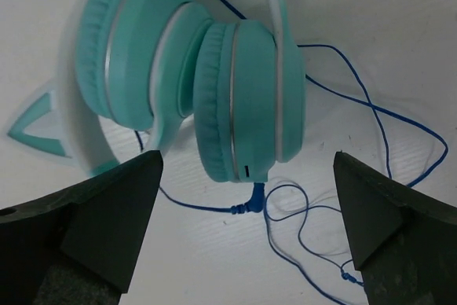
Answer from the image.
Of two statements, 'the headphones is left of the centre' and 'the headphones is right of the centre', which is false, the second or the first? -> The second.
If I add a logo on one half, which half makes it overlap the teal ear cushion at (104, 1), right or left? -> Left.
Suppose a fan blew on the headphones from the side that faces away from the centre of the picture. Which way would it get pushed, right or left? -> Right.
